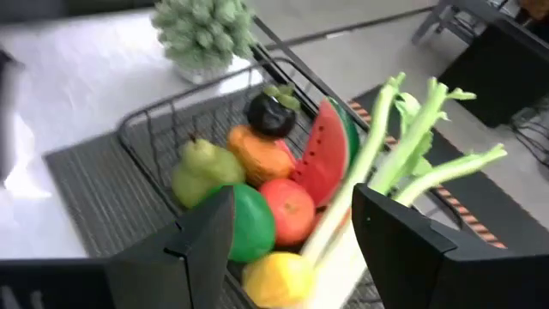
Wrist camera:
Estimate the camera's range to the pear located at <208, 168>. No need to be exact.
Answer: 0.28 m
Give me a length estimate for the watermelon slice located at <322, 166>. No need to be exact.
Answer: 0.10 m
Estimate depth: the watermelon slice located at <322, 166>. No need to be exact.
Answer: 0.31 m
